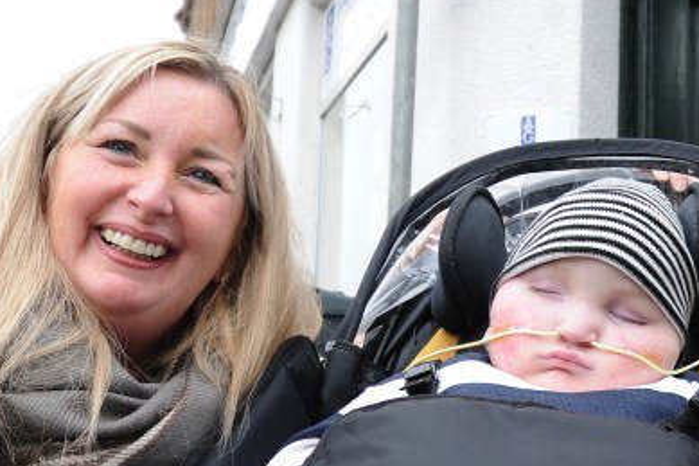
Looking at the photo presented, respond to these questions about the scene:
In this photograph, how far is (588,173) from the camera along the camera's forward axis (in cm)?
203

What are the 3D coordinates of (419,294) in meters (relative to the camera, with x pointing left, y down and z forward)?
(-0.17, 0.15, 2.07)

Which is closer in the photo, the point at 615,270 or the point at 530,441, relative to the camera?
the point at 530,441

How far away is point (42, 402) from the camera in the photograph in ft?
4.79

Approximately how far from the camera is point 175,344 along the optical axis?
1866 millimetres

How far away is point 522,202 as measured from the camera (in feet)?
6.90

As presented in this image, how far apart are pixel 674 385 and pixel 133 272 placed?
38.9 inches

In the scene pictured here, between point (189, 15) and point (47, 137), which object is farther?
point (189, 15)

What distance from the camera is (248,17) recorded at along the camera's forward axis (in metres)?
11.0

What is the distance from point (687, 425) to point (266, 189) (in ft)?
3.27

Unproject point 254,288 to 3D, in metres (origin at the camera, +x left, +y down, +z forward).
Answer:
(0.19, 0.12, 1.88)

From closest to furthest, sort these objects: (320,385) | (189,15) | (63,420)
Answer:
(63,420)
(320,385)
(189,15)

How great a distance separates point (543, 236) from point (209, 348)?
0.68 metres

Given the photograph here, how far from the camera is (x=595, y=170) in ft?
6.67

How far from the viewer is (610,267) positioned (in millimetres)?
1573

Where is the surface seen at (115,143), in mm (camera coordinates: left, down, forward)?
(409, -153, 1732)

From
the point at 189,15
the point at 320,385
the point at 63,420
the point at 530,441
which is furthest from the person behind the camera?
the point at 189,15

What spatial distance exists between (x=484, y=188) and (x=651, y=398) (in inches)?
26.1

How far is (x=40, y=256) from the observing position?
165 cm

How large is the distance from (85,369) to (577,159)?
45.1 inches

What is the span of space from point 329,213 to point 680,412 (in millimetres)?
6697

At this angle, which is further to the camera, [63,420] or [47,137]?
[47,137]

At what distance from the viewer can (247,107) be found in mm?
1902
